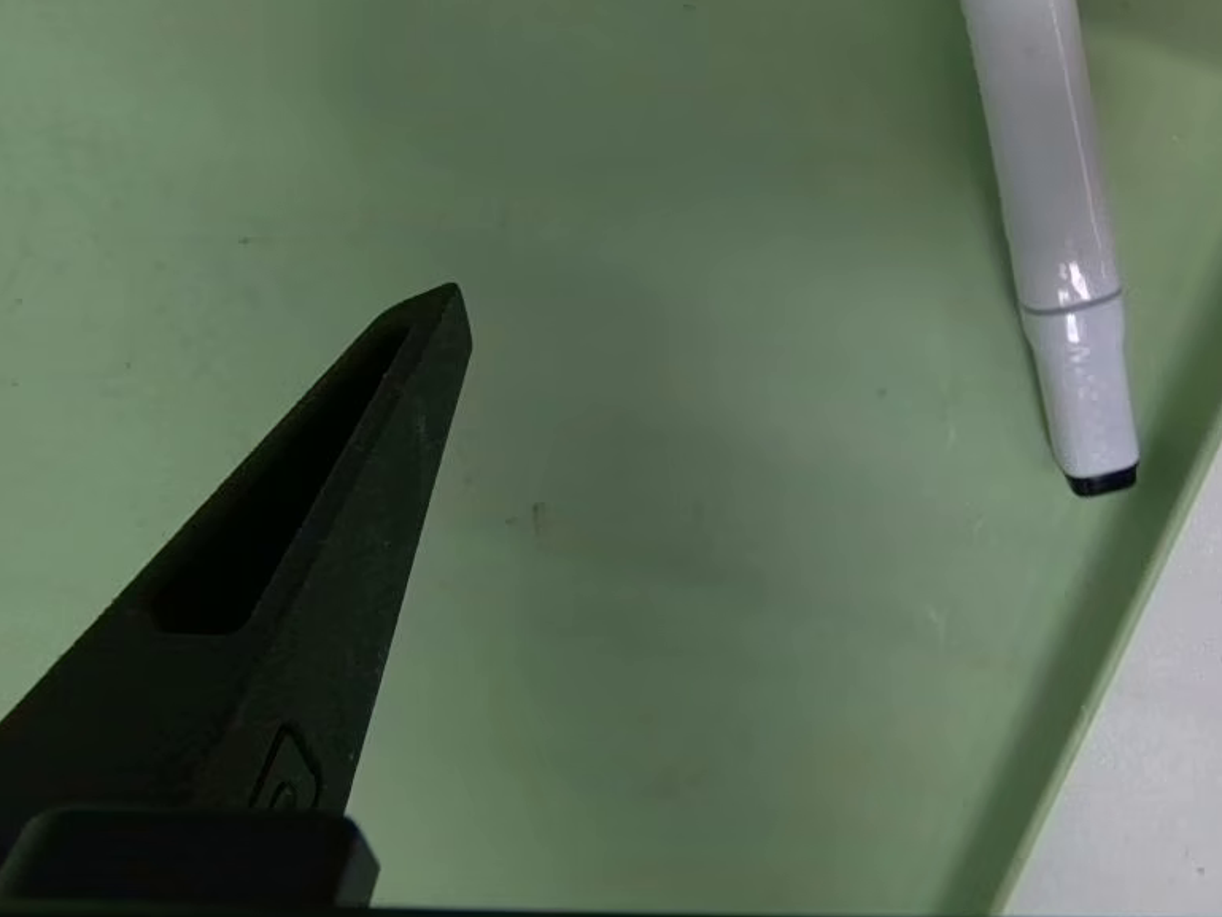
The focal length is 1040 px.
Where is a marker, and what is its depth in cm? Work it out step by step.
Pixel: (1036, 140)
Endpoints: (991, 146), (1095, 126)
Apparent size = √((1095 − 991)² + (146 − 126)²) = 106 px
Real size ≈ 1.5 cm
Depth = focal length × real size / apparent size = 1040 × 1.5 / 106 = 14.7 cm
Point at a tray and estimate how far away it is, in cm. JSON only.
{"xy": [220, 108], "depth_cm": 16.9}
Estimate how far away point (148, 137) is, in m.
0.170
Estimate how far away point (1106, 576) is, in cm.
19.2
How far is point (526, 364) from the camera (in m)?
0.182
